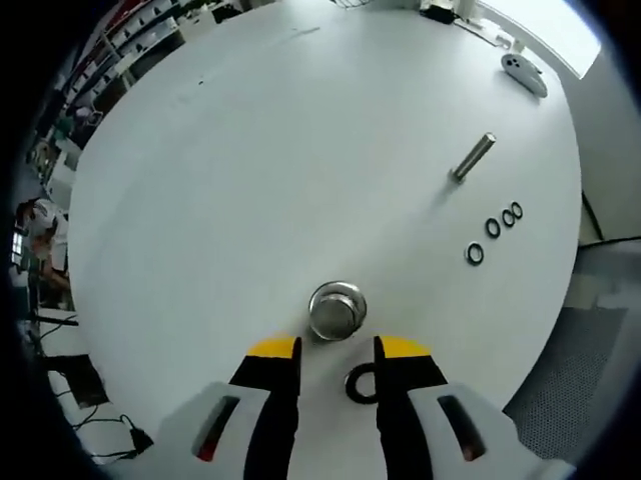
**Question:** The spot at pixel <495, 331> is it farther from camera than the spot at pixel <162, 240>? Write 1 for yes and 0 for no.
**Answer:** 0

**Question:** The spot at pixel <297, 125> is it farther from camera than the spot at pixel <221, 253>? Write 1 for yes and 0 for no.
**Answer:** 1

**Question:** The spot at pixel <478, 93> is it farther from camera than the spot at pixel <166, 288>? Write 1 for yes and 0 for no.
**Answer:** 1

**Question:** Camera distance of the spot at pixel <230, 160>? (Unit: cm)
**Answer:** About 17.6 centimeters.

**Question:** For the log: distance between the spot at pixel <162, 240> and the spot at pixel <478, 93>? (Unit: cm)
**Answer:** About 44.4 centimeters.

